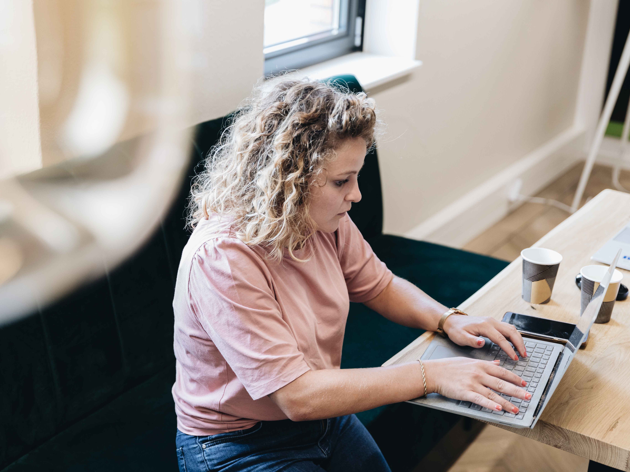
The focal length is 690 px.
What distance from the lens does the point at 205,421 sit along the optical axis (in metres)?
1.20

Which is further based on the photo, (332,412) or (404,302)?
(404,302)

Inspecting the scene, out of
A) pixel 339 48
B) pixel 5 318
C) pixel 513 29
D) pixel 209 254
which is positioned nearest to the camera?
pixel 209 254

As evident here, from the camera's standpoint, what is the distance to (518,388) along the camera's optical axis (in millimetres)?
1082

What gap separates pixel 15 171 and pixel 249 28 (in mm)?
770

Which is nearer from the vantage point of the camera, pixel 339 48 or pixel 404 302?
pixel 404 302

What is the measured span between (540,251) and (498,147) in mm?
2041

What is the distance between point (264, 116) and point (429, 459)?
110 cm

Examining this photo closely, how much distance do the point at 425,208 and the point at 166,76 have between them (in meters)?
1.59

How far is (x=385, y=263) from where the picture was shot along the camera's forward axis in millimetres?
2044

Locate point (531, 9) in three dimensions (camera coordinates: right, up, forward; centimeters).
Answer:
(103, 108, 328)

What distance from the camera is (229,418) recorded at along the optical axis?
1179mm

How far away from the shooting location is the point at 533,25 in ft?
11.0

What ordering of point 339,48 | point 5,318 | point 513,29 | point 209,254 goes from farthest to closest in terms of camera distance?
point 513,29, point 339,48, point 5,318, point 209,254

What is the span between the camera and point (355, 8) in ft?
8.67

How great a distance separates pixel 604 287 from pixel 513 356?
0.62 feet

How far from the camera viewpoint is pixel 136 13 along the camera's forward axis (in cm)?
154

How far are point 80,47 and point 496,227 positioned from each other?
2.50 meters

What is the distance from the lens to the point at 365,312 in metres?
1.95

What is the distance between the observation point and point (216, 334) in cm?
108

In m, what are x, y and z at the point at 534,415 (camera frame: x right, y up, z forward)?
(0.33, -0.27, 1.04)

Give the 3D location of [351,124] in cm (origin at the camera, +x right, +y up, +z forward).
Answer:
(6, 18, 110)

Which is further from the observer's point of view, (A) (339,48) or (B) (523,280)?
(A) (339,48)
